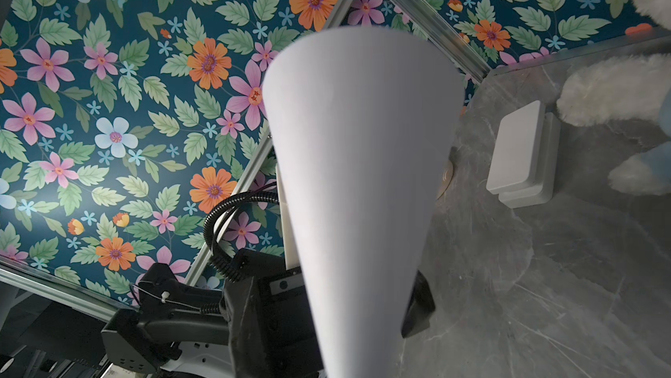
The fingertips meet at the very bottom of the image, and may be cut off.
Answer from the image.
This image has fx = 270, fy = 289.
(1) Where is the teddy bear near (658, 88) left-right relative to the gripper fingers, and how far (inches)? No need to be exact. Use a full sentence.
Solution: The lateral move that lines the hand up with the teddy bear near (658, 88) is 12 inches to the right.
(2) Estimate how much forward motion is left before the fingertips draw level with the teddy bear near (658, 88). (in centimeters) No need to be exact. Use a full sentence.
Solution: Counting only the direction the gripper points, the teddy bear near (658, 88) is ahead of the jaw tips by 23 centimeters.
